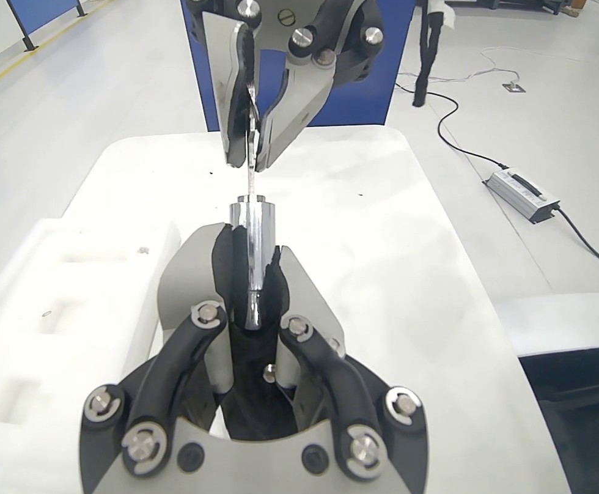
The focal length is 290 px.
What's the z-distance of the spot at (529, 324) from the camera?
0.634 m

Between the spot at (444, 229) and the spot at (505, 175), what's closest to the camera?
the spot at (444, 229)

Distance, the spot at (220, 214) to the spot at (529, 324)?
0.648 m

Need depth of the spot at (481, 458) from the camera.
0.258 m

camera to the spot at (310, 93) distance pls
0.118 m

Tell me which of the spot at (220, 214) and the spot at (150, 12) is more distant from the lens.
the spot at (150, 12)

